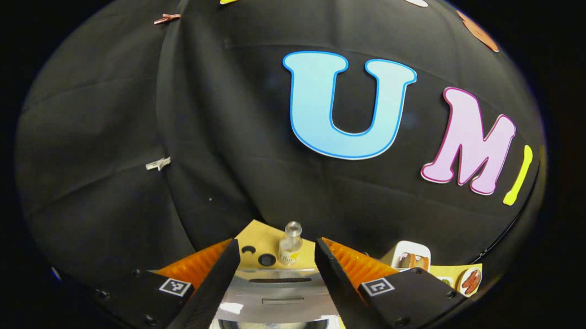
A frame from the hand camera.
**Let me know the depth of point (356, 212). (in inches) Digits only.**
19.7

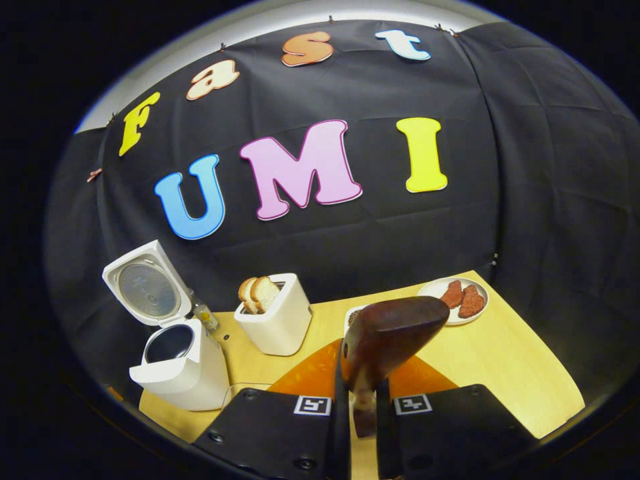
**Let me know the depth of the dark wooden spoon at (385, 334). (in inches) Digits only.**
2.3

